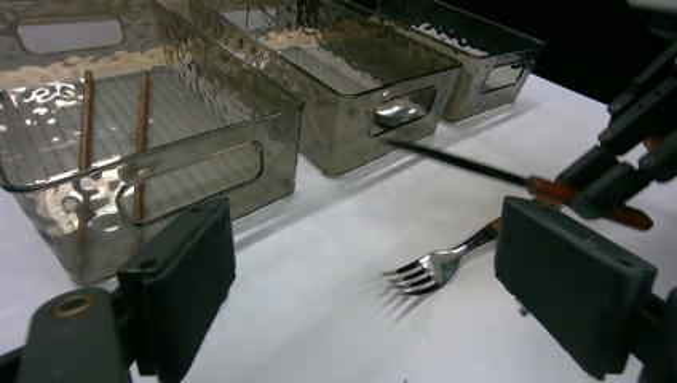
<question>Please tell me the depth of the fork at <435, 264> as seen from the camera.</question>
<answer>Around 23.3 cm</answer>
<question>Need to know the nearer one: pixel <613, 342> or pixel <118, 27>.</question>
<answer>Pixel <613, 342></answer>
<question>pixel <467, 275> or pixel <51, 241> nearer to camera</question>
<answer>Pixel <51, 241></answer>
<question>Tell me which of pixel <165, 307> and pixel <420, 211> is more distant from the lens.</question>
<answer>Pixel <420, 211></answer>
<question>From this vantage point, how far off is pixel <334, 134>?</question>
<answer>Around 26.2 cm</answer>
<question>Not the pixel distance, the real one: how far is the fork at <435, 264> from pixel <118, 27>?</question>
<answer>Around 37.7 cm</answer>
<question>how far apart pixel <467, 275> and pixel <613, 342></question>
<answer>Around 17.6 cm</answer>
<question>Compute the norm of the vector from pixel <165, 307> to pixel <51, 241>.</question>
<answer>Around 14.6 cm</answer>
